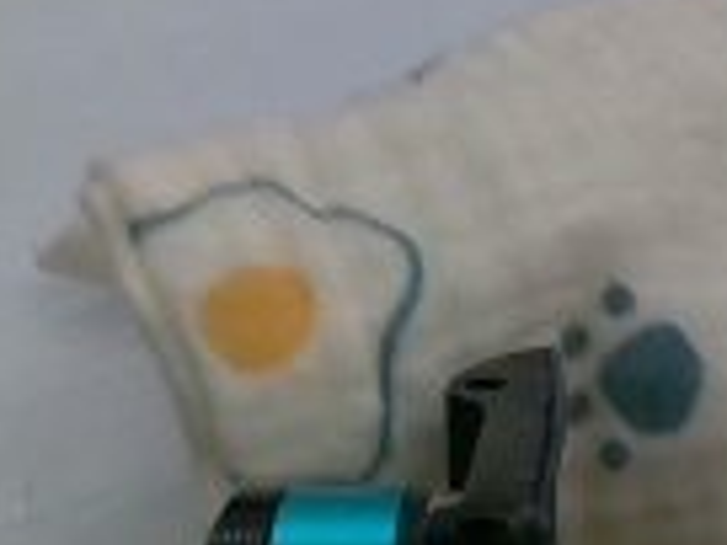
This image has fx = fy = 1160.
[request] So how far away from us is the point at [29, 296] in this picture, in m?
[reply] 0.181 m
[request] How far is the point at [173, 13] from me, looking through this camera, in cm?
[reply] 22.1 cm
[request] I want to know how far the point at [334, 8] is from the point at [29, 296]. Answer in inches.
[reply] 3.1 in
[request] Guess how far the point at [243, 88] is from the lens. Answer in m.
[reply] 0.207 m
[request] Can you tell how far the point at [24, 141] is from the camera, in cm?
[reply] 20.1 cm
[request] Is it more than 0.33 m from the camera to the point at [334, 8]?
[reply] Nope
